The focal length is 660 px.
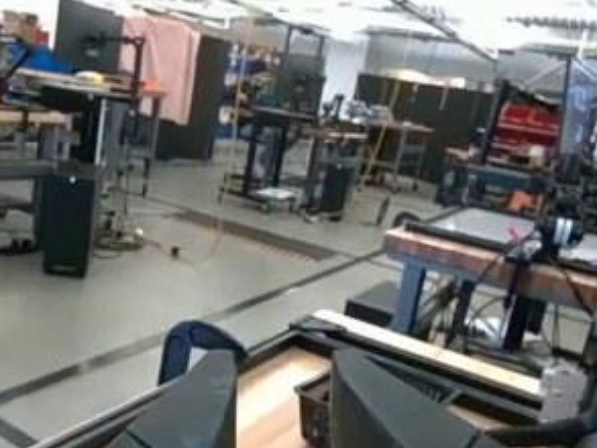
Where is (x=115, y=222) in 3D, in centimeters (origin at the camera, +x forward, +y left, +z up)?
(485.2, 138.0, 0.8)

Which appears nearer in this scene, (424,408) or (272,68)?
(424,408)

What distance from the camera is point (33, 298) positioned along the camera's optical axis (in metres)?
3.32

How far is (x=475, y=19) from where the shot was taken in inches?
229.65

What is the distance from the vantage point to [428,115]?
5.98 meters

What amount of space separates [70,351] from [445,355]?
2248 millimetres

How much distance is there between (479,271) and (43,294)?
246.1cm

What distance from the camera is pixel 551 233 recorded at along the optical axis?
1.61m

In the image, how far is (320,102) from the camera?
6021 millimetres

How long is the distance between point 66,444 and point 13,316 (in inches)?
110.38

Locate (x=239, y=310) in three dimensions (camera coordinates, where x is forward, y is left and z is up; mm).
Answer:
(3732, 343, -495)

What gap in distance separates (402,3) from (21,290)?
4007 millimetres

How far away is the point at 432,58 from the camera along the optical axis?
603.8 cm

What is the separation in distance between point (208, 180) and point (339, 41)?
1.68m

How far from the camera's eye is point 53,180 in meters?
3.68

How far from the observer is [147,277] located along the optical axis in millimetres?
3979

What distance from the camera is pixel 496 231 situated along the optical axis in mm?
2091

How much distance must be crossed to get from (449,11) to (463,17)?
13.0cm

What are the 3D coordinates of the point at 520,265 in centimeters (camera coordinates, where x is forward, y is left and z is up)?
(170.0, -54.7, -10.7)
